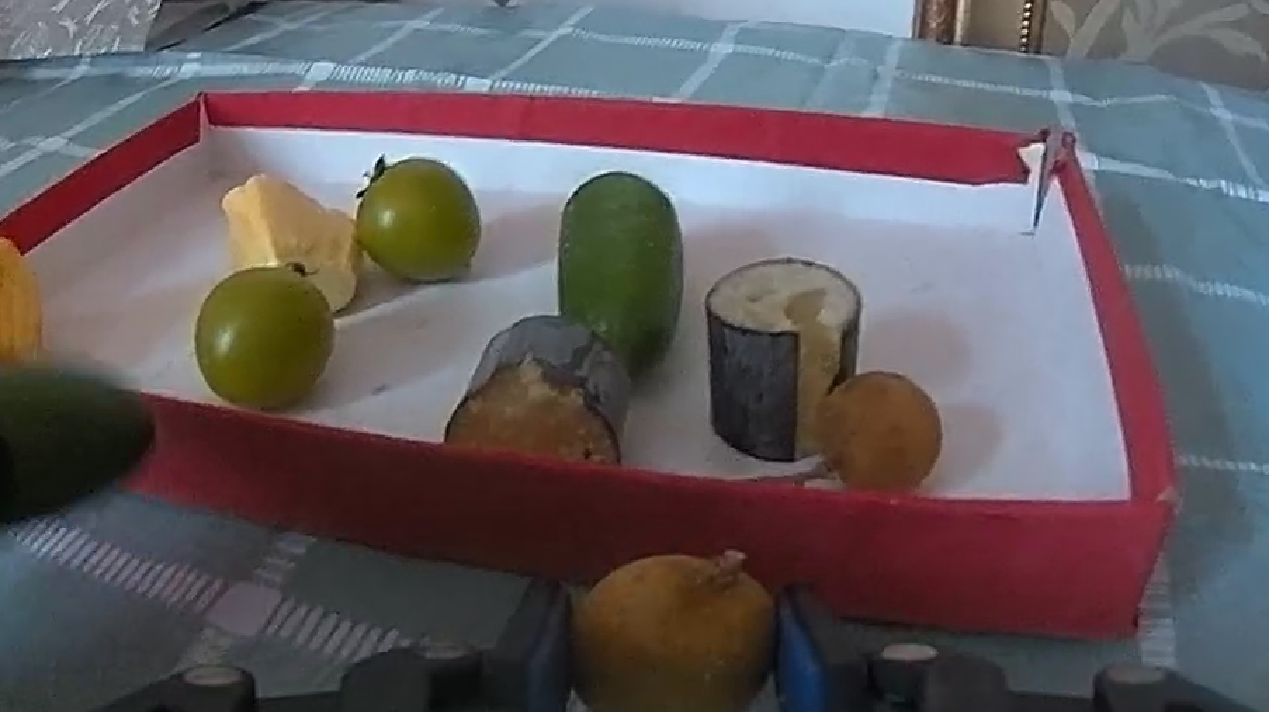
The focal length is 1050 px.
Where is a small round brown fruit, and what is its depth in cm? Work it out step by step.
Location: (879, 420)
Opposite edges: (818, 431), (940, 431)
Size in pixels = 940 - 818 = 122 px
Actual size ~ 2.6 cm
Distance = focal length * actual size / size in pixels = 1050 * 2.6 / 122 = 22.4 cm
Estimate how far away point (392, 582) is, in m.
0.204
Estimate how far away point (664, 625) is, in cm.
12.6
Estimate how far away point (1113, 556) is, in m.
0.171
